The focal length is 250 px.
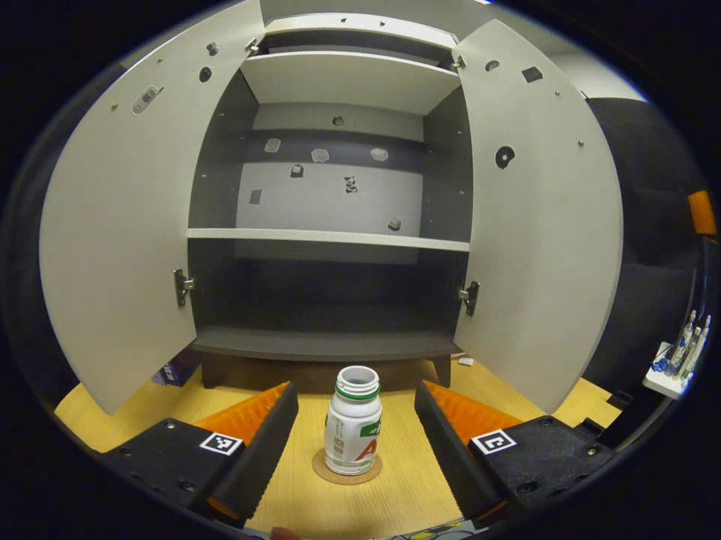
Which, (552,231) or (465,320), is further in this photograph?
(465,320)

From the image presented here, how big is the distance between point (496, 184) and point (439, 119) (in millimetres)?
343

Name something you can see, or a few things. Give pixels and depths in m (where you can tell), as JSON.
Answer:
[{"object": "cabinet", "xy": [330, 348], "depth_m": 0.355}, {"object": "round coaster", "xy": [346, 480]}]

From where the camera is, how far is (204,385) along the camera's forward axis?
330mm

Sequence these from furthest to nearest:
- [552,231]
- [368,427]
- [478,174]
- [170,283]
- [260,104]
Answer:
1. [260,104]
2. [478,174]
3. [170,283]
4. [552,231]
5. [368,427]

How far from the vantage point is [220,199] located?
1.408 feet

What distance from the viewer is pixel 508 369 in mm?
247

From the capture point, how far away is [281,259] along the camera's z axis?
571mm

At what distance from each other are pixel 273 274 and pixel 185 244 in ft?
0.992

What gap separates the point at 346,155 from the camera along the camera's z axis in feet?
1.866

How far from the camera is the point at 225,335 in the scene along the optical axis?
34.6 cm

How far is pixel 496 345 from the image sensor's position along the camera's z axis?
0.929ft

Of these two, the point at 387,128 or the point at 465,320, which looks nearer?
the point at 465,320

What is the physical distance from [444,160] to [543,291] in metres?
0.411

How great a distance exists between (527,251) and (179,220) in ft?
1.506

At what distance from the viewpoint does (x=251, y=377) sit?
398 mm

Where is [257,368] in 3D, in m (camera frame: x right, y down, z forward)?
(-0.215, 0.234, 0.431)

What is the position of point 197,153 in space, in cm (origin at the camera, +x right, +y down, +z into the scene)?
(-24.8, -20.5, 26.3)
